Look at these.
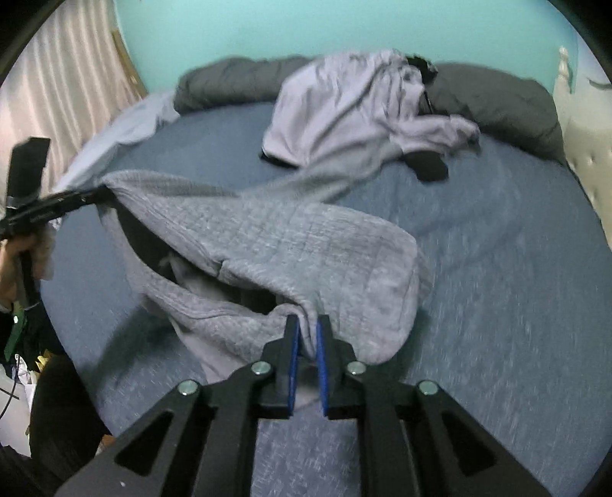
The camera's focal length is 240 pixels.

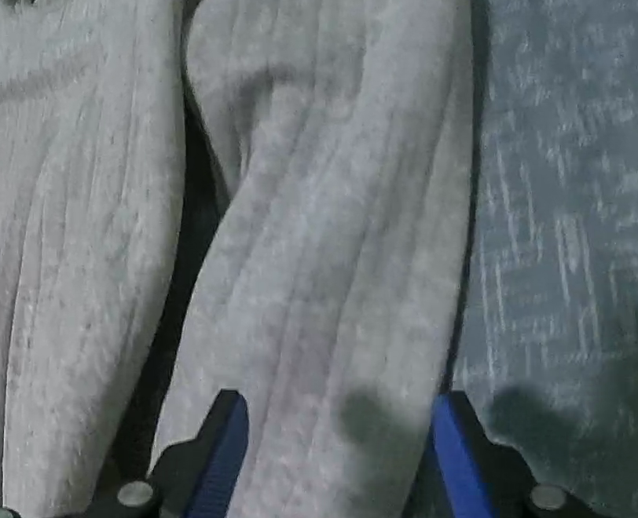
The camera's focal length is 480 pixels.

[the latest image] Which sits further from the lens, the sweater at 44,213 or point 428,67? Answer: sweater at 44,213
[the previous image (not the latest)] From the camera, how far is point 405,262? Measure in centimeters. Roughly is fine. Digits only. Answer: 18
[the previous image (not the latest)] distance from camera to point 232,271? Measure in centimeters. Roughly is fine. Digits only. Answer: 15
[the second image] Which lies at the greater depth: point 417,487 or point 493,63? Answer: point 493,63
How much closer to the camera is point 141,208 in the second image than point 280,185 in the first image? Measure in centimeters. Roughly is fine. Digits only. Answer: 24
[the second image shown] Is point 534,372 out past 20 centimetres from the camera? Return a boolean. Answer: False
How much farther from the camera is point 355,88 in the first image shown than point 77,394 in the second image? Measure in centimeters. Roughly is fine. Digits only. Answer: 31
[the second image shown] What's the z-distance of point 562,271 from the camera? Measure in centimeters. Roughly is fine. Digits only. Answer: 15
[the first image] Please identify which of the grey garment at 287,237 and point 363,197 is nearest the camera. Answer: grey garment at 287,237
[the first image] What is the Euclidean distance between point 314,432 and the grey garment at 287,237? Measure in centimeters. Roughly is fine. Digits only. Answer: 22
